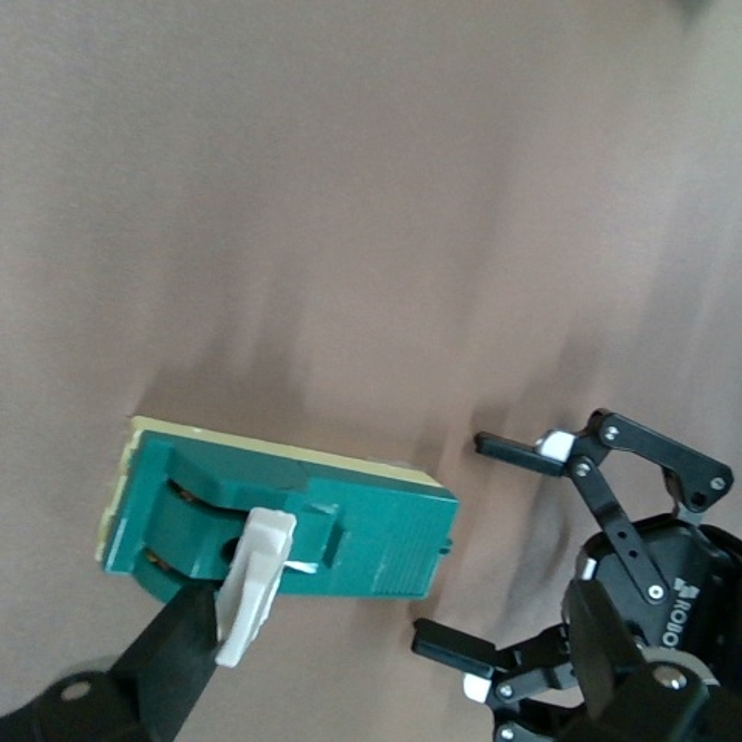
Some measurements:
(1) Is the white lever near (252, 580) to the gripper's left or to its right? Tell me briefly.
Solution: With respect to the fingers, the white lever near (252, 580) is located on the left.
